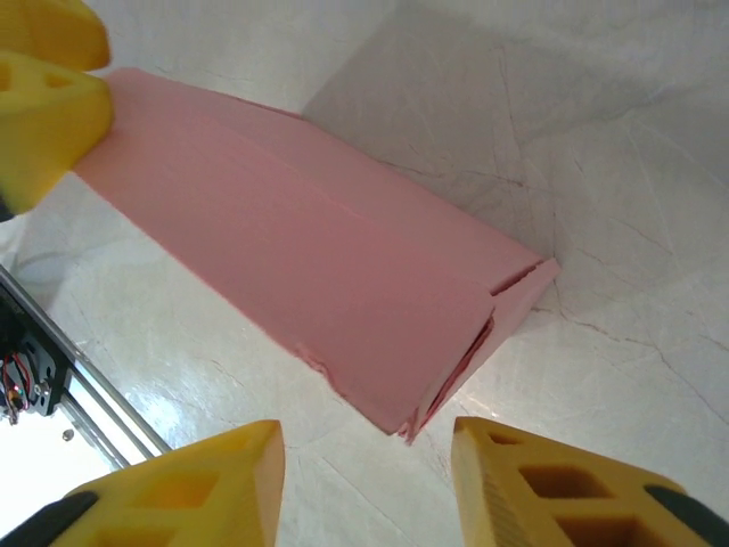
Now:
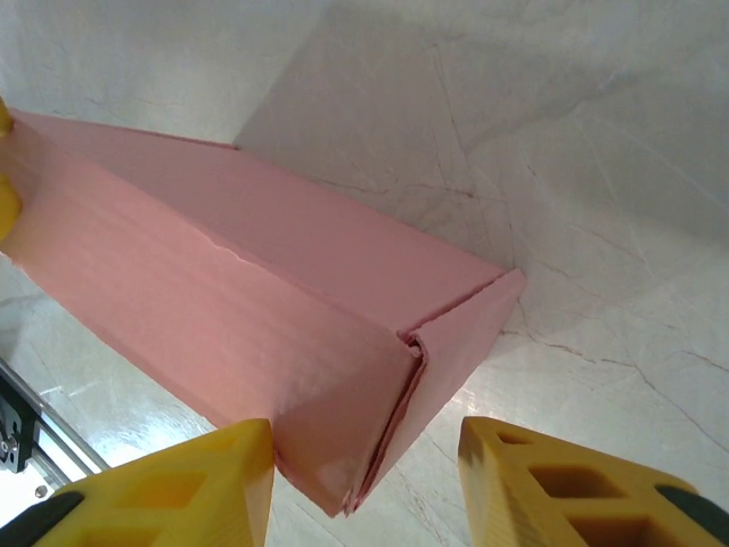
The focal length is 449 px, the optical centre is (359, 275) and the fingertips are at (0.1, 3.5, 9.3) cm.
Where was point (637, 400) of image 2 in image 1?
[653, 377]
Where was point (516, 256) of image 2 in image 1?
[557, 243]
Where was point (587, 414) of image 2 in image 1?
[606, 387]
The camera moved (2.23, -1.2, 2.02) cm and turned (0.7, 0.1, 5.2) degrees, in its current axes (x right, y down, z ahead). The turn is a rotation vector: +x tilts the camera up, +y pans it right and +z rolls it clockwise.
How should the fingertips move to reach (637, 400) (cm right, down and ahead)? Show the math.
In image 1: (653, 377)
Lens distortion: small
Without the rotation = (653, 377) rotated by (-0.7, -0.1, -5.2) degrees = (661, 356)
Disparity in y = 356 - 400 = -44 px
Pixels from centre = 356 - 275 = 81 px
Depth = (focal length * move down - pixels from centre * move ahead) / disparity = (449 * (-1.2) - 81 * 2.02) / (-44) = (-538.8 - 163.62) / (-44) = -702.42 / (-44) = 16.0 cm
Right of the camera = (x - centre x) * depth / focal length = (637 - 359) * 16.0 / 449 = 9.9 cm
Down from the camera = (y - centre y) * depth / focal length = (400 - 275) * 16.0 / 449 = 4.5 cm
Offset = (right, down, depth) - fingertips = (9.9, 4.5, 16.0) - (0.1, 3.5, 9.3) = (9.8, 1.0, 6.7) cm
Is that point where the fingertips would close? no
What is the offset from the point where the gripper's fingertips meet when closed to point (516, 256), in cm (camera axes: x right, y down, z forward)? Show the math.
In image 1: (557, 243)
Lens distortion: small
Without the rotation = (557, 243) rotated by (-0.7, -0.1, -5.2) degrees = (552, 231)
Disparity in x = 552 - 516 = 36 px
Pixels from centre = 552 - 359 = 193 px
Depth = (focal length * move right - pixels from centre * move ahead) / disparity = (449 * 2.23 - 193 * 2.02) / 36 = (1001.27 - 389.86) / 36 = 611.41 / 36 = 17.0 cm
Right of the camera = (x - centre x) * depth / focal length = (516 - 359) * 17.0 / 449 = 5.9 cm
Down from the camera = (y - centre y) * depth / focal length = (256 - 275) * 17.0 / 449 = -0.7 cm
Offset = (right, down, depth) - fingertips = (5.9, -0.7, 17.0) - (0.1, 3.5, 9.3) = (5.8, -4.2, 7.7) cm
Is that point where the fingertips would close? no
